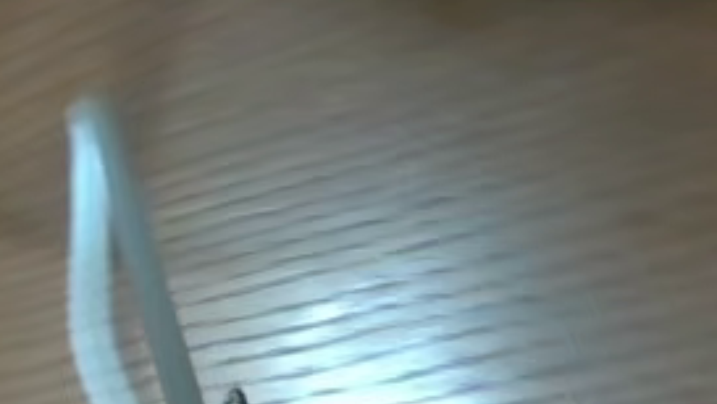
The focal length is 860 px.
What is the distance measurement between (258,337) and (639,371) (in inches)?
3.00

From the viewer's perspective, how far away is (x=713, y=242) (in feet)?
0.546

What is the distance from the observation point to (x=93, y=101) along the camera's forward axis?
0.568 ft

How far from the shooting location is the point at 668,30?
15.7cm

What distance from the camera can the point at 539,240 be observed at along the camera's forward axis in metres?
0.170

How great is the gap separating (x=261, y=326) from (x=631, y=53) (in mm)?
90

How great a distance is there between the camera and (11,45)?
0.172m

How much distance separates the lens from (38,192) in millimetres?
181

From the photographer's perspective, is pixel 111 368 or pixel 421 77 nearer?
pixel 421 77

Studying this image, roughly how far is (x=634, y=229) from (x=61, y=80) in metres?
0.117

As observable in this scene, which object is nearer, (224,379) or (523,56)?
(523,56)

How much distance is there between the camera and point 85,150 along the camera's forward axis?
17.7cm

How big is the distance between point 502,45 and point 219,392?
0.315ft

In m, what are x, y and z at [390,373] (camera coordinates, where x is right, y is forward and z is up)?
(0.006, 0.183, -0.036)

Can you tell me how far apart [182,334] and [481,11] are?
3.64 inches

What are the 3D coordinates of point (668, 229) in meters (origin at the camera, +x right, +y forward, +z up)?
(0.056, 0.167, -0.005)

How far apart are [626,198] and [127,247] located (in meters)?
0.101

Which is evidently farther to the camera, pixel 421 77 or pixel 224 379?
pixel 224 379

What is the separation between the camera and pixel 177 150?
174 mm

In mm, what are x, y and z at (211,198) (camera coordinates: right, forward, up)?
(-31, 176, 1)

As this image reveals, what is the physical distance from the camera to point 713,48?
0.514 ft
